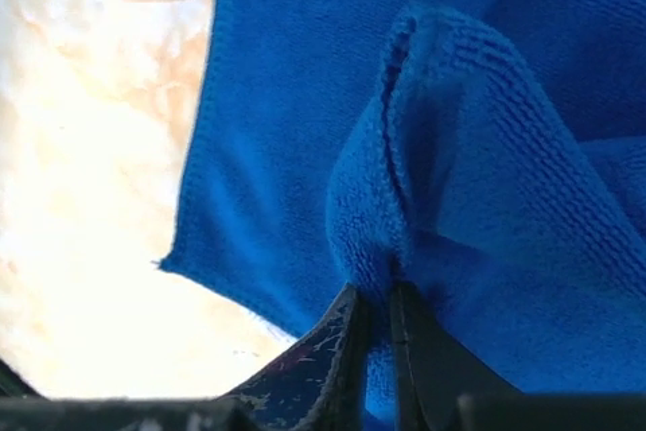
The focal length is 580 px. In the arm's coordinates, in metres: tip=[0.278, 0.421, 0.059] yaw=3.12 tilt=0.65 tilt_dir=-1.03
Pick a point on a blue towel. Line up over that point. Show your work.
Blue towel: pixel (506, 127)
Where the gripper would land: (383, 291)
Offset right in the image ≈ 0.029 m
Offset up in the image ≈ 0.047 m
Image right, in the arm's axes = (cos(yaw), sin(yaw)) = (cos(3.12), sin(3.12)) = (-1.000, 0.022)
Image up, in the arm's axes = (-sin(yaw), cos(yaw)) = (-0.022, -1.000)
Move = offset right · image right + offset up · image up = 0.029 · (-1.000, 0.022) + 0.047 · (-0.022, -1.000) = (-0.030, -0.046) m
New position = tip + move = (0.278, 0.421) + (-0.030, -0.046) = (0.248, 0.375) m
Distance to move = √((-0.030)² + (-0.046)²) = 0.055 m
Lined up before moving (within 0.02 m)? 0.055 ≥ 0.02, so no
